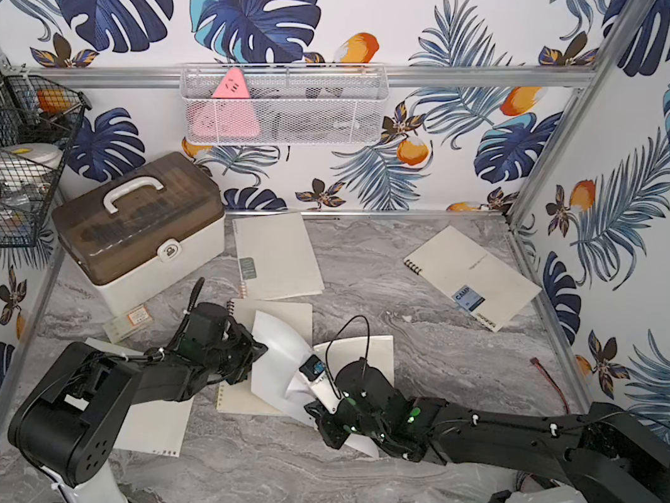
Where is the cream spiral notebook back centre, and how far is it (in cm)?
(275, 259), 114.1 cm
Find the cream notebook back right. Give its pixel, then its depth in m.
(480, 282), 1.105 m
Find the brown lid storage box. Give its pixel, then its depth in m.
(135, 232), 0.919 m
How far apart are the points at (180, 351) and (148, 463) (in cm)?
24.0
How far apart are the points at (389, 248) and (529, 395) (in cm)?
44.3
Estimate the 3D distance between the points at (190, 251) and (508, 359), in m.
0.707
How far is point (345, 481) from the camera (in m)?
0.829
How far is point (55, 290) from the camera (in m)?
1.092
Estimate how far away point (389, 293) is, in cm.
108.7
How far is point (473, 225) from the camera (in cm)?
122.2
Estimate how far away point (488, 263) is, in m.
1.142
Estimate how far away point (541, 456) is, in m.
0.489
